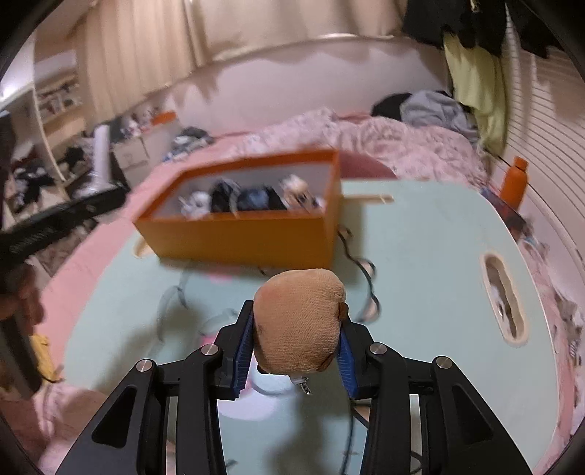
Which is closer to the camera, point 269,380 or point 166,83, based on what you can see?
point 269,380

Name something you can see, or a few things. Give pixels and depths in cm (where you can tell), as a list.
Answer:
- slot cut-out [503, 300]
- orange bottle [514, 179]
- orange box [249, 238]: 20.8 cm
- tan plush toy [300, 325]: 9.2 cm
- mint-green table [421, 263]: 18.9 cm

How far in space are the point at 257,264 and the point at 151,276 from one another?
0.166 m

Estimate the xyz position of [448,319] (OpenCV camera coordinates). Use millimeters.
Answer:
(127, 52, 147)

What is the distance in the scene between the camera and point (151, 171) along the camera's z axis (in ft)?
3.626

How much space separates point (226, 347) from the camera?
0.261 feet

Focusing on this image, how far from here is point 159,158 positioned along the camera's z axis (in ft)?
3.580

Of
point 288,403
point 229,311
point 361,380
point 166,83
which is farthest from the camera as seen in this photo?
point 166,83

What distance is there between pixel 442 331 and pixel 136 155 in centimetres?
149.0

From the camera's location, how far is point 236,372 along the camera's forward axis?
0.069m

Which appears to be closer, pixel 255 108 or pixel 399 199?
pixel 399 199

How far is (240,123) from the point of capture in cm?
120.9

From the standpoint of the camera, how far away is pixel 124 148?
93.8cm

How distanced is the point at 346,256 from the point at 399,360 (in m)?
0.153

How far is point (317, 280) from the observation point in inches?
3.96

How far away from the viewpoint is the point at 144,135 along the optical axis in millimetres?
969

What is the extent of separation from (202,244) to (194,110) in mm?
1258

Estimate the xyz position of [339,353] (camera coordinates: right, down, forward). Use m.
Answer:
(0.021, 0.044, 0.094)
